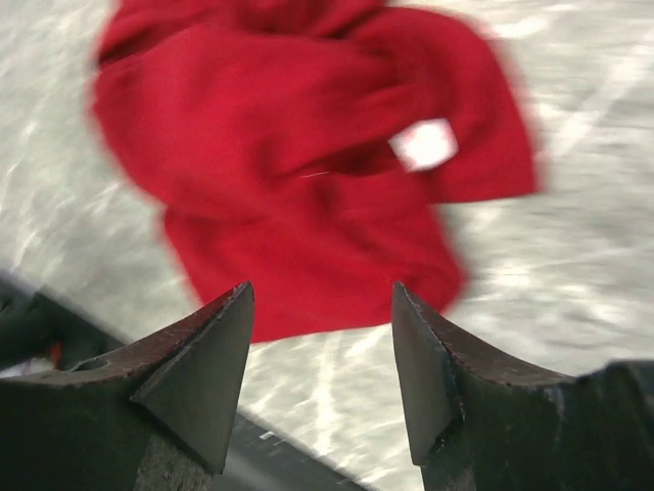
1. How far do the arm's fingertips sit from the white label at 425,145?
13.6 centimeters.
